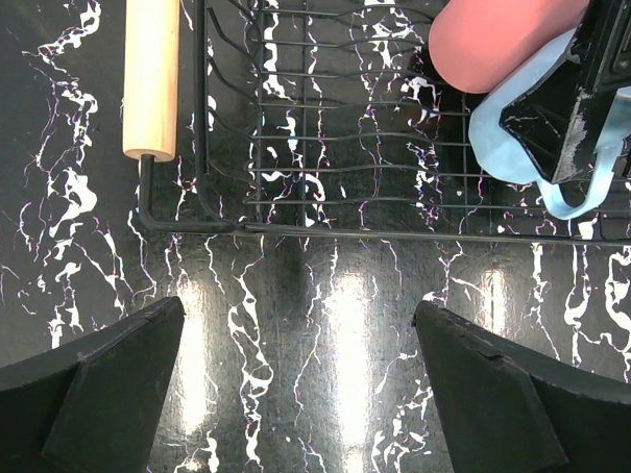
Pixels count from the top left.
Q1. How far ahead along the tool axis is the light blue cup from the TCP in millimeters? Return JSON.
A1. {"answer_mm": 166}

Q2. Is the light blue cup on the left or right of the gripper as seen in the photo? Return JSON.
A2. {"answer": "right"}

